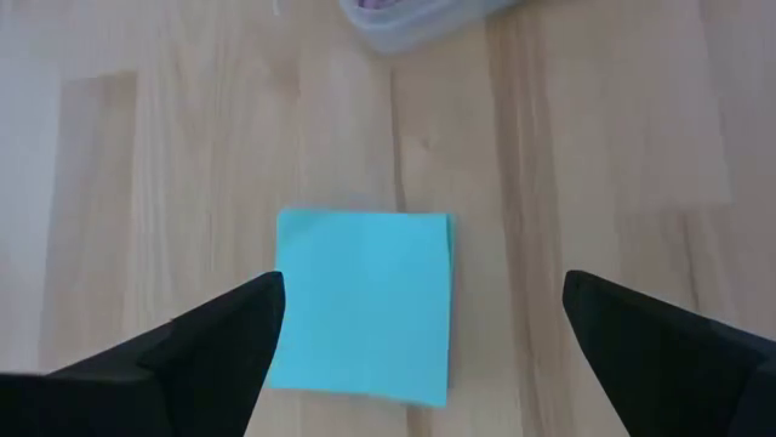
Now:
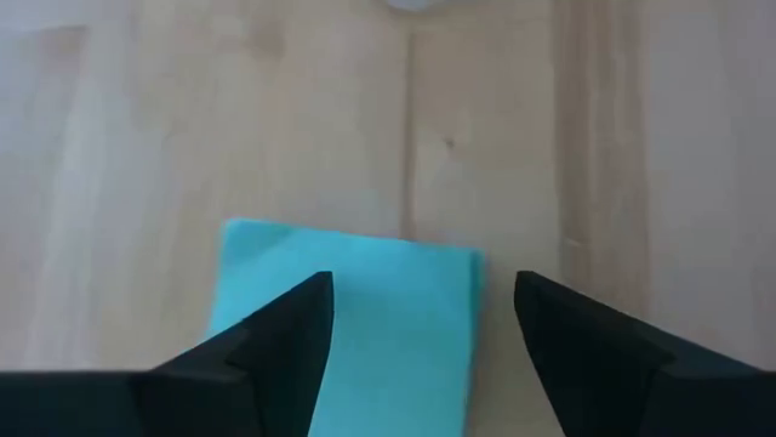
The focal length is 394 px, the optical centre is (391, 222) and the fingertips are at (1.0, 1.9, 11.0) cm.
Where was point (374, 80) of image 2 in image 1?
[368, 105]
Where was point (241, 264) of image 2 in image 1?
[294, 240]
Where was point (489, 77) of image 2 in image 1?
[448, 99]
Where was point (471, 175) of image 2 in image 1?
[441, 166]
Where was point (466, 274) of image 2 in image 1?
[444, 233]
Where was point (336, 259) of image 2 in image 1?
[354, 230]
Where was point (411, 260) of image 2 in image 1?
[407, 222]
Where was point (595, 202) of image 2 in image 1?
[523, 181]
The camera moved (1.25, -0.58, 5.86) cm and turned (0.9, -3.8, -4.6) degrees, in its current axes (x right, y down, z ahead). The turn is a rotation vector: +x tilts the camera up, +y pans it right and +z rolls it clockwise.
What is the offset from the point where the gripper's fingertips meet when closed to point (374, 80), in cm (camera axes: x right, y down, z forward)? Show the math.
In image 1: (368, 105)
Lens distortion: small
Without the rotation = (368, 105) rotated by (-0.9, 3.8, 4.6) degrees = (403, 111)
Disparity in y = 111 - 80 = 31 px
Pixels from centre = 111 - 222 = -111 px
Depth = (focal length · move down - pixels from centre · move ahead) / disparity = (394 · (-0.58) - (-111) · 5.86) / 31 = (-228.52 - (-650.46)) / 31 = 421.94 / 31 = 13.6 cm
Right of the camera = (x - centre x) · depth / focal length = (374 - 391) · 13.6 / 394 = -0.6 cm
Down from the camera = (y - centre y) · depth / focal length = (80 - 222) · 13.6 / 394 = -4.9 cm
From the fingertips = (right, down, depth) - fingertips = (-0.6, -4.9, 13.6) - (1.0, 1.9, 11.0) = (-1.6, -6.8, 2.6) cm
Is that point where the fingertips would close? no
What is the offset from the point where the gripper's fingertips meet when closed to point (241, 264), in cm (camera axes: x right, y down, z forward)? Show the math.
In image 1: (294, 240)
Lens distortion: small
Without the rotation = (294, 240) rotated by (-0.9, 3.8, 4.6) degrees = (320, 239)
Disparity in x = 320 - 241 = 79 px
Pixels from centre = 320 - 391 = -71 px
Depth = (focal length · move right - pixels from centre · move ahead) / disparity = (394 · 1.25 - (-71) · 5.86) / 79 = (492.5 - (-416.06)) / 79 = 908.56 / 79 = 11.5 cm
Right of the camera = (x - centre x) · depth / focal length = (241 - 391) · 11.5 / 394 = -4.4 cm
Down from the camera = (y - centre y) · depth / focal length = (264 - 222) · 11.5 / 394 = 1.2 cm
From the fingertips = (right, down, depth) - fingertips = (-4.4, 1.2, 11.5) - (1.0, 1.9, 11.0) = (-5.4, -0.7, 0.5) cm
Is that point where the fingertips would close? no
